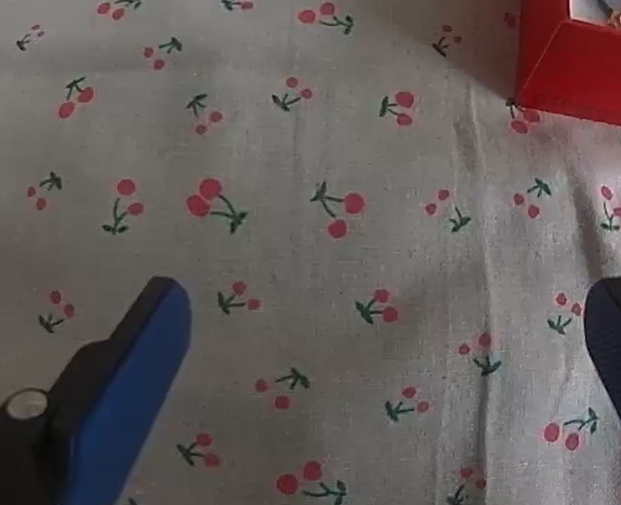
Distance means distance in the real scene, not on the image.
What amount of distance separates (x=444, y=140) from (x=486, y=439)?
0.311ft

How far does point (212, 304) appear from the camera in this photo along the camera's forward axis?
0.545 ft

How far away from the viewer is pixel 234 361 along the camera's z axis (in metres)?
0.163

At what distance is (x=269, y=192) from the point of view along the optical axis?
0.563ft

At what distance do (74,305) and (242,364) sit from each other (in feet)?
0.181

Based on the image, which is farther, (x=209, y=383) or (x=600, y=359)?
(x=209, y=383)

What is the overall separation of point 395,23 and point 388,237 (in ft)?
0.253

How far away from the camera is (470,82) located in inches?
7.28

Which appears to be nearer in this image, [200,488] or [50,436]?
[50,436]

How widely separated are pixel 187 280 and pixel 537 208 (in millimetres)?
110

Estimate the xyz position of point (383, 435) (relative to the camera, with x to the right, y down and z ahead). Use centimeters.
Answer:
(1.9, 5.3, 15.7)

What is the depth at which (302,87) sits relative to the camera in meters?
0.181

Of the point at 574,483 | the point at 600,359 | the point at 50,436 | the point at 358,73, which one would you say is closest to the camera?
the point at 50,436

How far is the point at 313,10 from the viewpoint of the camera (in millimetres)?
187

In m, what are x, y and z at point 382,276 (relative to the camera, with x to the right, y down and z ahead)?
(0.021, 0.007, 0.167)

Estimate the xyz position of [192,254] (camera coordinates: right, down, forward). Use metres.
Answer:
(-0.035, 0.001, 0.169)

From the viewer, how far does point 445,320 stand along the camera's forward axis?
0.163m

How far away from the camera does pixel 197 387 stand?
16.1cm

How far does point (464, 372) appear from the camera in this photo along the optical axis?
0.525 feet

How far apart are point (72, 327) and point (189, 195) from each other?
0.056 meters

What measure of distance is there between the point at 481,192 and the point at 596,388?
0.239 ft

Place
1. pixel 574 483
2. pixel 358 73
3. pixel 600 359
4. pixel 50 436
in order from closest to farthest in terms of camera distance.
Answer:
1. pixel 50 436
2. pixel 600 359
3. pixel 574 483
4. pixel 358 73
